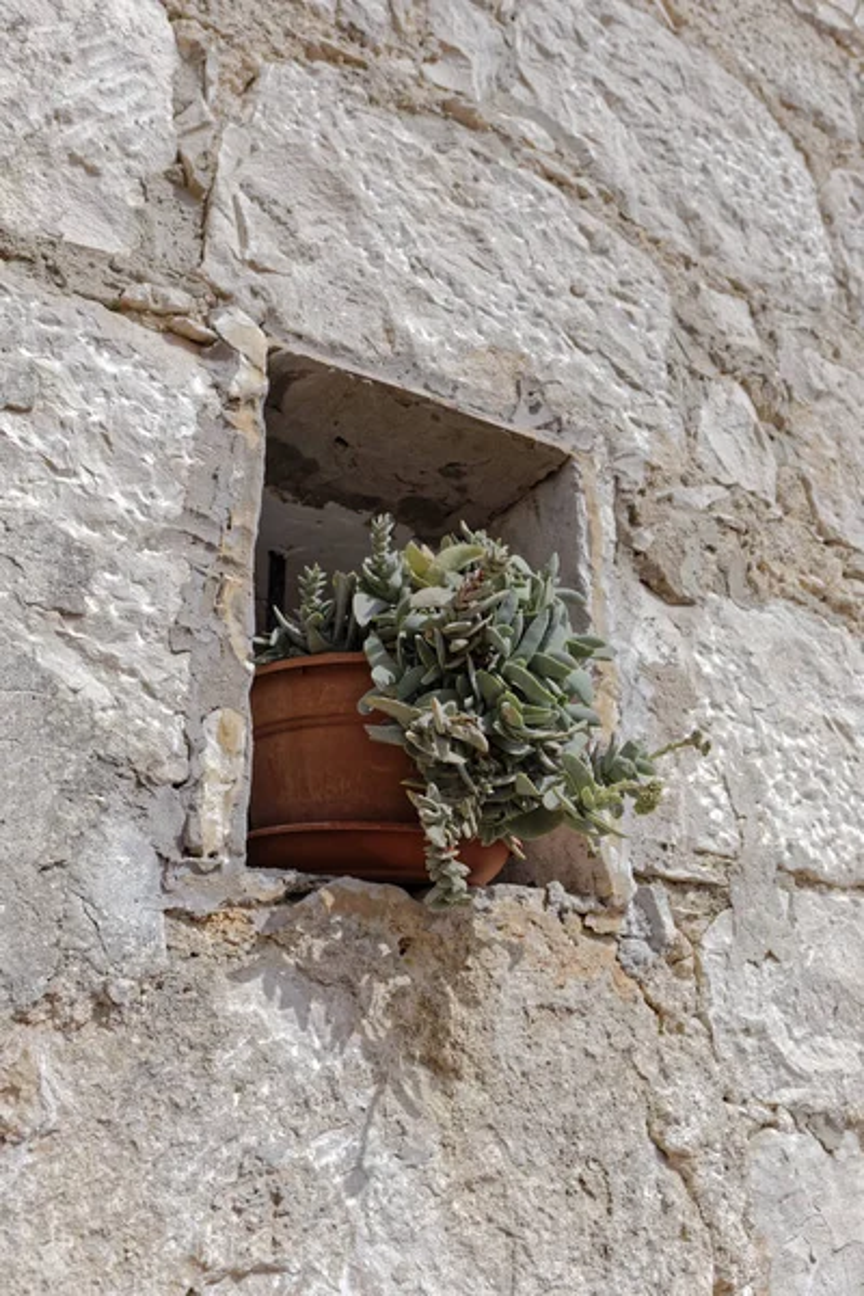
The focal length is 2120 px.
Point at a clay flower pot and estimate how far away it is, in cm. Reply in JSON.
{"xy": [335, 780], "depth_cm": 168.8}
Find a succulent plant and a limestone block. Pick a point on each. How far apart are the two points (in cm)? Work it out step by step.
Succulent plant: at (478, 694), depth: about 166.3 cm
Limestone block: at (439, 264), depth: about 194.4 cm
Difference in the image plane: about 39.0 cm
Depth difference = 194.4 - 166.3 = 28.1 cm
Total distance = sqrt(difference in the image plane^2 + depth difference^2) = sqrt(39.0^2 + 28.1^2) = 48.1 cm
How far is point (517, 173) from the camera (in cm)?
205.1
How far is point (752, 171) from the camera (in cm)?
232.9
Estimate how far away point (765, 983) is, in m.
1.920
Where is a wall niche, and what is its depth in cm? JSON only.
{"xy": [424, 493], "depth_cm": 202.5}
